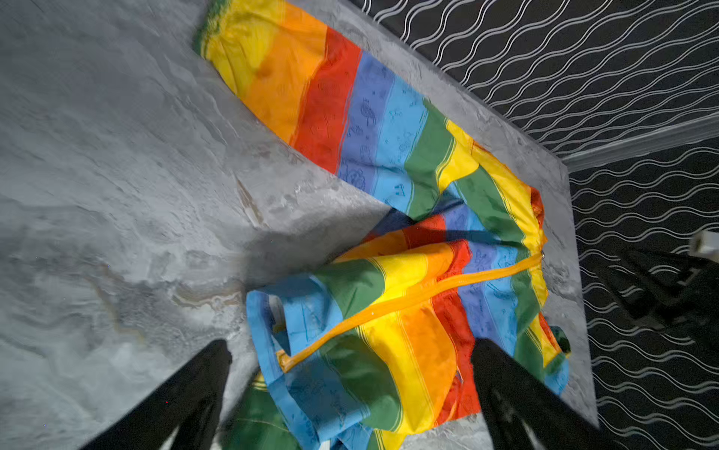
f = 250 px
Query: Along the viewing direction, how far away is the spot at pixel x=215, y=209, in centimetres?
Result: About 22.9 cm
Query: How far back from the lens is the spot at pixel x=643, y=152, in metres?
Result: About 0.629 m
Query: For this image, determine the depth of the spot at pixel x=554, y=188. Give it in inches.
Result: About 25.4 in
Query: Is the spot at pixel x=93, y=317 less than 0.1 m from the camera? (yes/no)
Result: No
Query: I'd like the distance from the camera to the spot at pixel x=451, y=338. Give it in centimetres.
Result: About 31.5 cm
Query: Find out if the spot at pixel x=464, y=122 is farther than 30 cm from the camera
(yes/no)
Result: Yes
